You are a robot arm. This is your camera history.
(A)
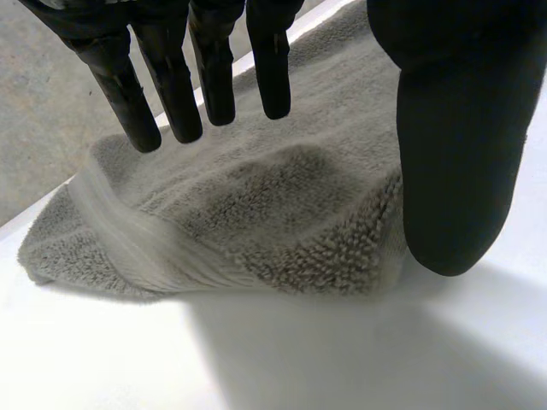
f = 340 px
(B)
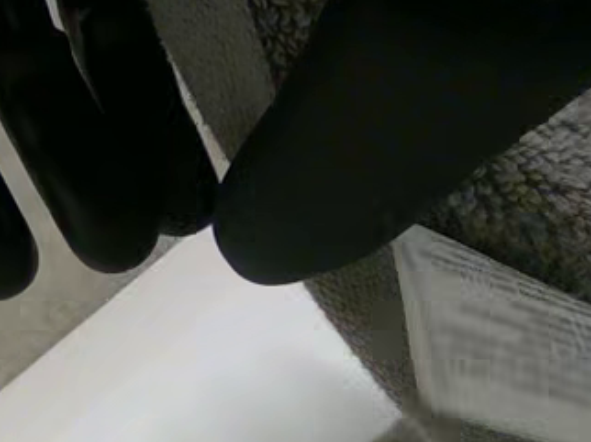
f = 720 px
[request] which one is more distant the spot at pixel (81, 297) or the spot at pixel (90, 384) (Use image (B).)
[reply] the spot at pixel (81, 297)
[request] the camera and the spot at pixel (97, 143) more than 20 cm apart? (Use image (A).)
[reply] yes
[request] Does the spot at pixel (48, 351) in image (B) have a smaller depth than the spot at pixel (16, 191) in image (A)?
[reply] yes
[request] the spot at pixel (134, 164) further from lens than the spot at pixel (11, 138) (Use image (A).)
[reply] no
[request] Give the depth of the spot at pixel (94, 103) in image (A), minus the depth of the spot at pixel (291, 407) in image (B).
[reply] 35.1 cm
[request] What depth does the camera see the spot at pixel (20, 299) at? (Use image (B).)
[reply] 50.3 cm
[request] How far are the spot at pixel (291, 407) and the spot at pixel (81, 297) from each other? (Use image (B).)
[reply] 29.6 cm
